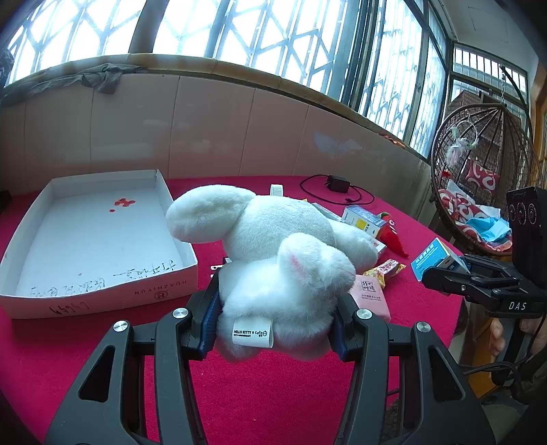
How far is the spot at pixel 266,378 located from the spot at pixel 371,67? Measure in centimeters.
about 134.3 cm
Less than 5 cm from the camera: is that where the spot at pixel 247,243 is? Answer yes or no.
no
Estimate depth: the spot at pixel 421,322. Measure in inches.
about 2.5 in
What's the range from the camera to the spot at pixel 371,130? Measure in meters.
about 0.905 m
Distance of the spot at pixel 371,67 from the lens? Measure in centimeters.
about 83.5 cm
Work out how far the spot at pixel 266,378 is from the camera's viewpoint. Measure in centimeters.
about 14.3 cm
